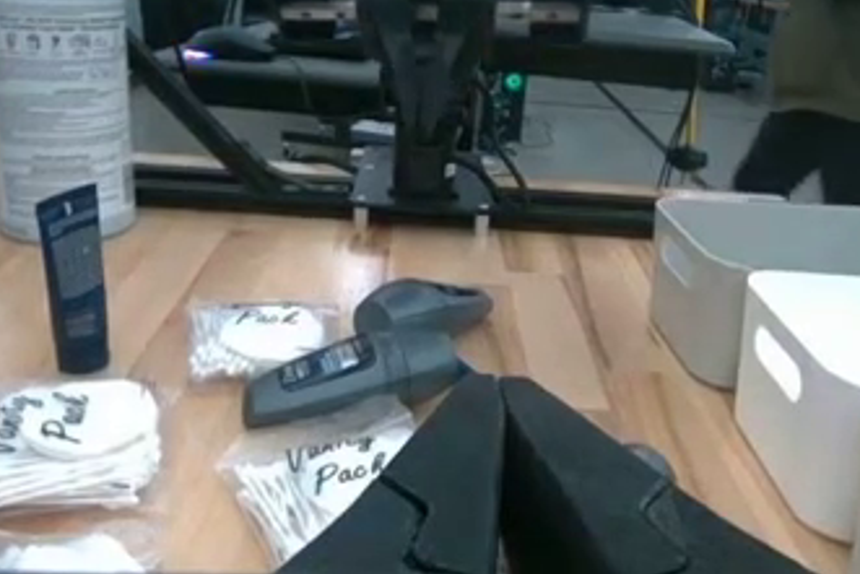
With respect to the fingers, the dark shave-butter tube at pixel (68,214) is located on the left.
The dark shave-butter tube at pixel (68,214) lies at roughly 17.4 inches from the camera.
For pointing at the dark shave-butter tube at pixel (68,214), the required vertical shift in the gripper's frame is down.
